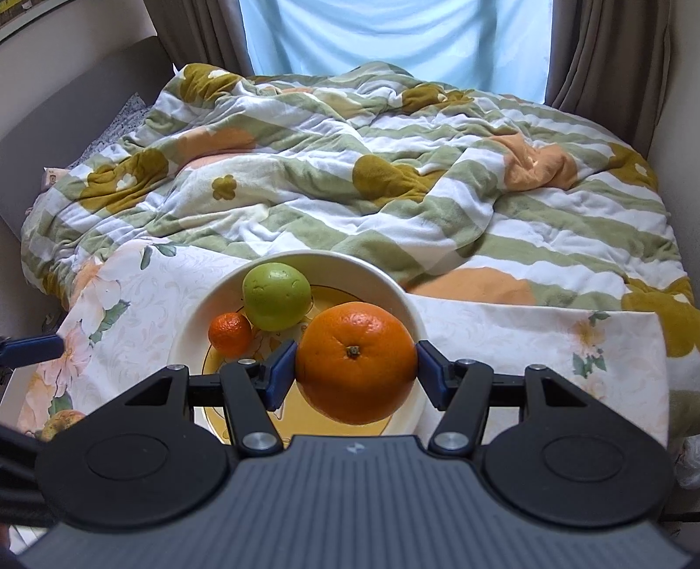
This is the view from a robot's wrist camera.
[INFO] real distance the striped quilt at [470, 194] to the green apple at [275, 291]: 440 millimeters
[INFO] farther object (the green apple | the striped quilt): The striped quilt
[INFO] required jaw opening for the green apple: 51 millimeters
